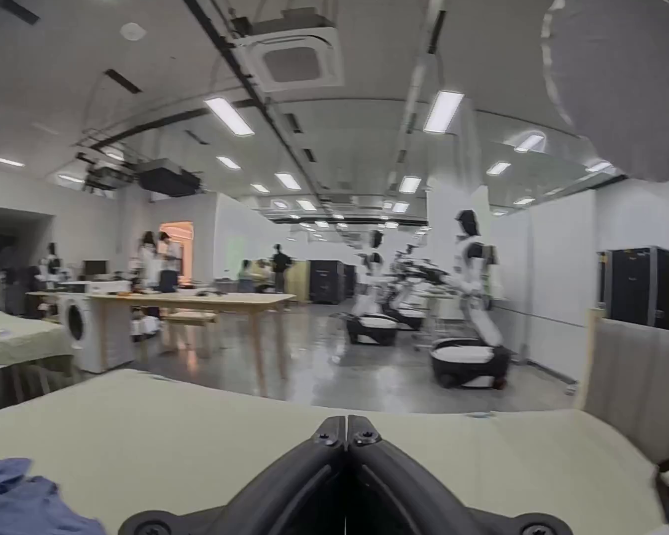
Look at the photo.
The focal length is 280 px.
In the depth comparison of the spot at pixel column 322, row 71 and the spot at pixel column 506, row 381, the closer one is the spot at pixel column 506, row 381.
The spot at pixel column 551, row 252 is more remote from the camera than the spot at pixel column 504, row 469 by 6.1 feet.
The camera is separated from the spot at pixel column 185, row 305 by 5.9 feet.
The depth of the spot at pixel column 335, row 107 is 20.7 feet.
In this image, the depth of the spot at pixel column 312, row 164 is roughly 29.4 feet.
